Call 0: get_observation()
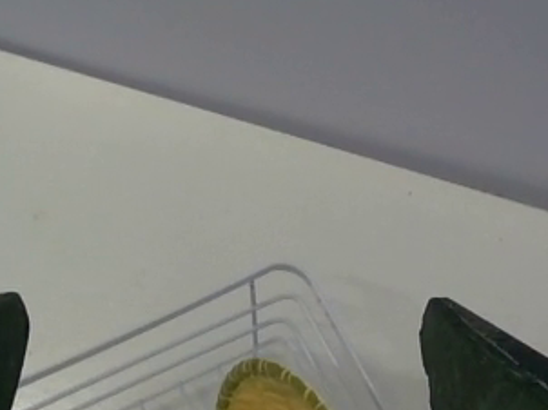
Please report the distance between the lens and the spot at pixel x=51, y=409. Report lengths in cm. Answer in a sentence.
The spot at pixel x=51, y=409 sits about 50.1 centimeters away.
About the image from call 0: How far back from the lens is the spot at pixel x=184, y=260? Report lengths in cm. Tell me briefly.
55.7 centimeters, roughly.
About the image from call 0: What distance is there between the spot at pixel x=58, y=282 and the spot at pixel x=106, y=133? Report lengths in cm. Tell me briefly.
Estimated: 13.9 centimeters.
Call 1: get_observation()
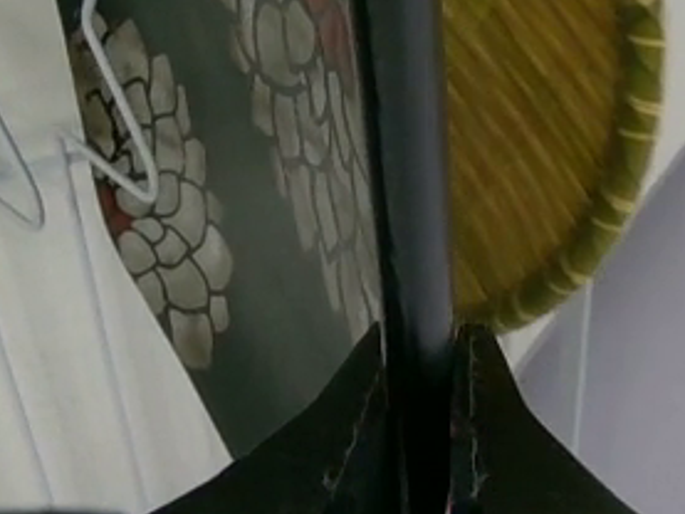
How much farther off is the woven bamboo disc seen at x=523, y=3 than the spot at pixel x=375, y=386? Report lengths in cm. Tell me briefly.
by 8.1 centimeters
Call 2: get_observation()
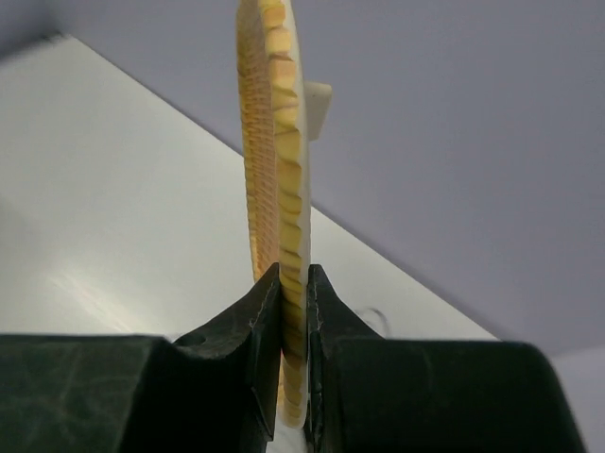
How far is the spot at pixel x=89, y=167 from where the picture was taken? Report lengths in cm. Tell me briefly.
Approximately 62.6 centimeters.
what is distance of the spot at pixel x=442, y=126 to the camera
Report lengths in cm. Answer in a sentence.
It's about 47.1 centimeters away.
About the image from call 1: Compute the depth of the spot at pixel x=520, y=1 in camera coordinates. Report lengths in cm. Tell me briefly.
19.4 centimeters, roughly.
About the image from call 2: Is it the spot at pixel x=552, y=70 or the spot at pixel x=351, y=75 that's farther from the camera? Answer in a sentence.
The spot at pixel x=351, y=75 is further away.
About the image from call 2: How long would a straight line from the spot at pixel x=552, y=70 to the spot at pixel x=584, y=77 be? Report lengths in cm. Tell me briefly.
Around 2.9 centimeters, point to point.
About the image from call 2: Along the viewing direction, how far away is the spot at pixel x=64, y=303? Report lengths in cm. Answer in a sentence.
It's about 51.9 centimeters away.
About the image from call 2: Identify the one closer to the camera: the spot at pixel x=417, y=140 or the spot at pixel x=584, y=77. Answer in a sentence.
I'd say the spot at pixel x=584, y=77.
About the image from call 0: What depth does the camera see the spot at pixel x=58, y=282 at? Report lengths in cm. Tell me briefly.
Roughly 54.5 centimeters.
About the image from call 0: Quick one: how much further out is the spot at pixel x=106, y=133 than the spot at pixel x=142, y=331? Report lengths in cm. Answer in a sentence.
Depth difference is 8.6 centimeters.
